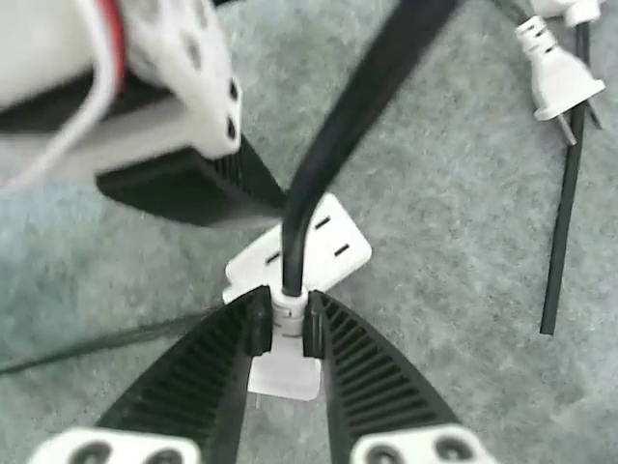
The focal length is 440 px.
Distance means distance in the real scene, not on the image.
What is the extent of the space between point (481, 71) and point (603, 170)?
6.8 cm

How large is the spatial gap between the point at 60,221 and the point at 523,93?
0.195 m

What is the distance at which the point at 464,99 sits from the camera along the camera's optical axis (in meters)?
0.183

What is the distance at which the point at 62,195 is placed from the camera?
0.171m

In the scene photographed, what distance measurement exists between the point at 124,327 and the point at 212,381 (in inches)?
3.74

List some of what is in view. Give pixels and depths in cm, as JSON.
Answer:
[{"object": "white outlet socket", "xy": [323, 246], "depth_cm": 16.9}, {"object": "white plug", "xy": [288, 311], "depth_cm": 12.7}]

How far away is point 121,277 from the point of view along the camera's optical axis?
6.80 inches

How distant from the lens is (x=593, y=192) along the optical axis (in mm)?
186

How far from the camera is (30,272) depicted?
0.170 m

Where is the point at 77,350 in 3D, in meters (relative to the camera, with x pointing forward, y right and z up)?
(0.171, -0.088, -0.048)

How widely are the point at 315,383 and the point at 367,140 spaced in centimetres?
9.7

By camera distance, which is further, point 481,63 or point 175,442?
point 481,63

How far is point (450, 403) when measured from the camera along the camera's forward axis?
179mm

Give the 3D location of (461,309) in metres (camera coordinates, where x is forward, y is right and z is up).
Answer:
(0.180, 0.064, -0.034)

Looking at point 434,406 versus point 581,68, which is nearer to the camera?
point 434,406

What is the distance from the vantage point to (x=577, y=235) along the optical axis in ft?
0.609

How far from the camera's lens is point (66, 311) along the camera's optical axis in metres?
0.171

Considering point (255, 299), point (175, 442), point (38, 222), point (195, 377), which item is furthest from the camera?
point (38, 222)
